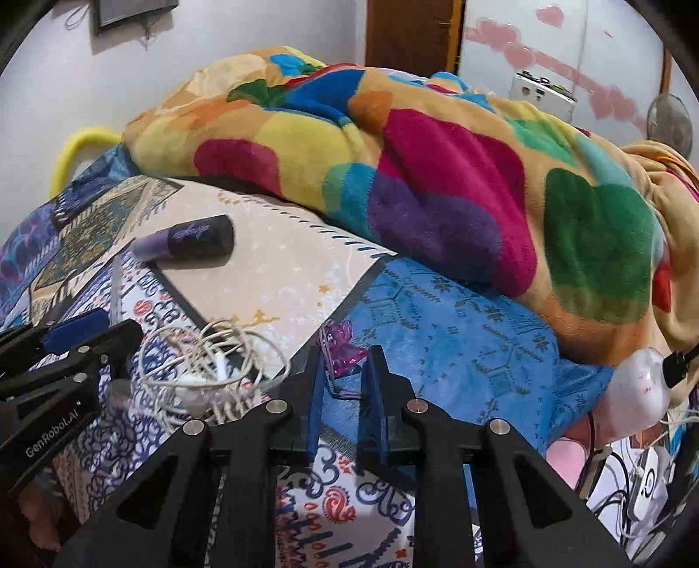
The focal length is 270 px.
Given point 379,284 and point 167,425, return the one farther from the camera.
Point 379,284
Need to know if point 420,377 is further from the camera than point 534,210.
No
Find the distance between point 270,80 and the camera.
399 mm
which one closer to camera, point 509,183 or point 478,389?
Point 478,389
In the actual world, point 270,80 is how far from point 534,210?
510 mm
Please determine how far apart point 379,284 and point 420,377 are.
58 mm
